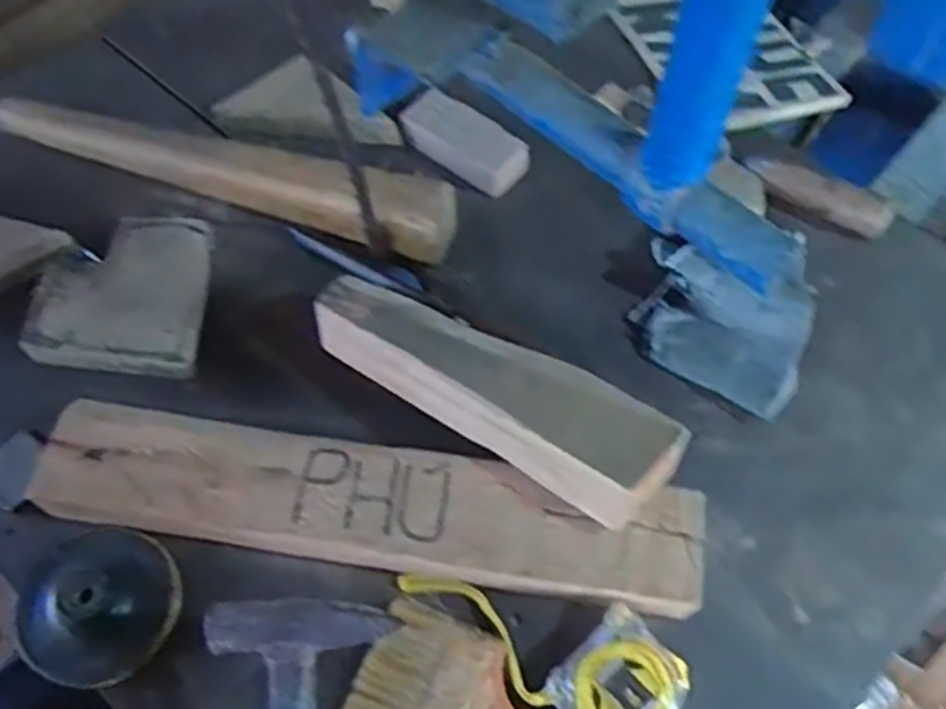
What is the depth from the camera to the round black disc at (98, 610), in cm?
49.5
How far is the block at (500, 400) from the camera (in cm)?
53.0
